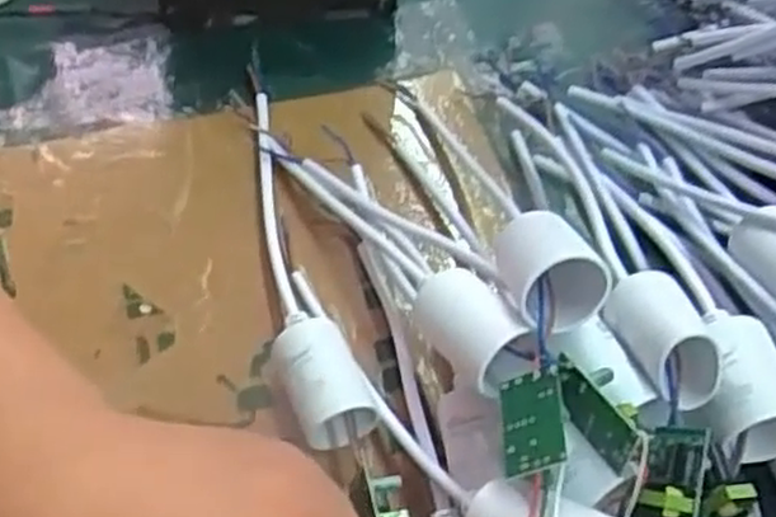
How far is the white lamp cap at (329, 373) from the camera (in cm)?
35.3
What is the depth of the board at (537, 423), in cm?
29.0
